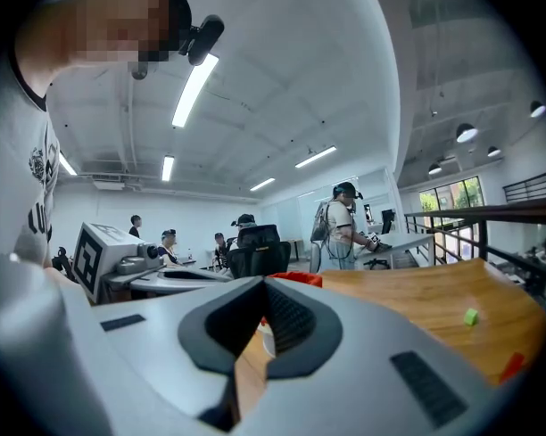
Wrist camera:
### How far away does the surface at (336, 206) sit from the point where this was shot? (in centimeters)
128.0 cm

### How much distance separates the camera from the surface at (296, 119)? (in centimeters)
286.1 cm

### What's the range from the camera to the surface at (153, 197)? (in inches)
141.5 in

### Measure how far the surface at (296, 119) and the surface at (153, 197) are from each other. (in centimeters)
499.5 cm

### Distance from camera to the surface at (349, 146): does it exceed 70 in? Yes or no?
yes

